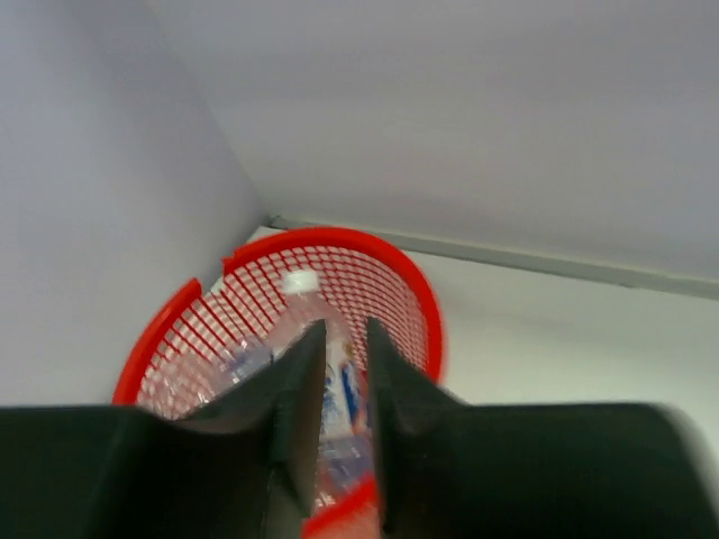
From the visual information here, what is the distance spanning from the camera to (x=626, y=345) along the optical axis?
473 millimetres

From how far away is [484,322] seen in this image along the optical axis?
54.1 centimetres

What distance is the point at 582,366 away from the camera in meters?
0.47

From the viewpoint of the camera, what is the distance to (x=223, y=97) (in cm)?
63.4

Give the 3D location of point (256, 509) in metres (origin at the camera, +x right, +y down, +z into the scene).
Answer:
(-0.015, 0.033, 0.061)

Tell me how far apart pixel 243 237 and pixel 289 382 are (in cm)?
73.6

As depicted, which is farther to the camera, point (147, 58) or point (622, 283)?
point (147, 58)

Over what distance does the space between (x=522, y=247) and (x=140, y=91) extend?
1.825ft

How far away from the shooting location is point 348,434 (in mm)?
333

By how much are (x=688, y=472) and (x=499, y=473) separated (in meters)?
0.01

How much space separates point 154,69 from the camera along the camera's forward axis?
0.60 metres

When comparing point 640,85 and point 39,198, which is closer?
point 640,85

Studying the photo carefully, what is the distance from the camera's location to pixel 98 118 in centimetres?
54.9

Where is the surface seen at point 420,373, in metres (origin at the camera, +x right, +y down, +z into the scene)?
(0.013, 0.022, 0.097)

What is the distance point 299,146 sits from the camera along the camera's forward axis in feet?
2.12

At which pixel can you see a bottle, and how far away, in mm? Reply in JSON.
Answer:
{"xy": [301, 286], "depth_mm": 372}

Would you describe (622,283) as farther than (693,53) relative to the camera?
Yes

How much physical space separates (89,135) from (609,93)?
0.58 m

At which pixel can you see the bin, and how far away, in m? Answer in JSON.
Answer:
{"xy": [429, 309], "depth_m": 0.308}
